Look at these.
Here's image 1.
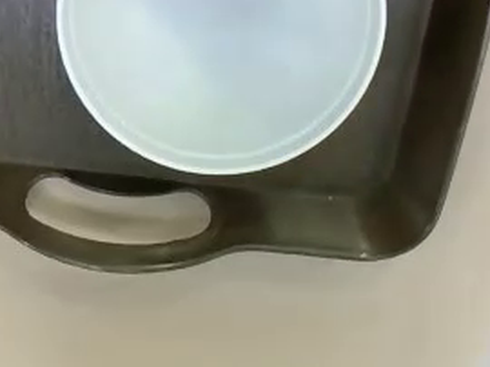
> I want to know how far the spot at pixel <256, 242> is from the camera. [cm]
29.1 centimeters
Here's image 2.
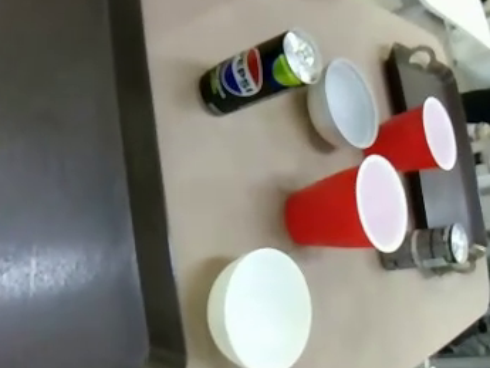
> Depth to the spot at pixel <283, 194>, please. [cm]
63.8 centimeters
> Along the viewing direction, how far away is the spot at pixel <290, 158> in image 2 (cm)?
66.0 centimeters
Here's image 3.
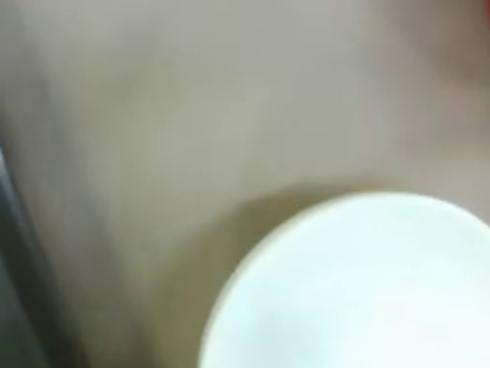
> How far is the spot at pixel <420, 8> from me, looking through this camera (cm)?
24.6 centimeters
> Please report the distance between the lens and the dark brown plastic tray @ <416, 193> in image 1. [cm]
29.5 centimeters
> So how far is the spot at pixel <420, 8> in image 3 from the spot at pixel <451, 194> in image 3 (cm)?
7.3 centimeters
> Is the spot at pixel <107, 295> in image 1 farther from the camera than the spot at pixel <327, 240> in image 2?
no
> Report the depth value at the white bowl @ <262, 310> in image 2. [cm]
48.6 centimeters
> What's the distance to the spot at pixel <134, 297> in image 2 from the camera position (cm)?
42.6 centimeters
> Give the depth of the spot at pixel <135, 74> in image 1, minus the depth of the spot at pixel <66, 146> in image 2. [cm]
-14.8 centimeters
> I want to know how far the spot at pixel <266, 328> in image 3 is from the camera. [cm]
22.8 centimeters
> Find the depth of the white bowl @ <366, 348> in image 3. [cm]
24.4 centimeters
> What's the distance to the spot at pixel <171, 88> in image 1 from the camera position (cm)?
26.3 centimeters
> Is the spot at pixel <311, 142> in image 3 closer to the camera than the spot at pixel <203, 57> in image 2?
yes
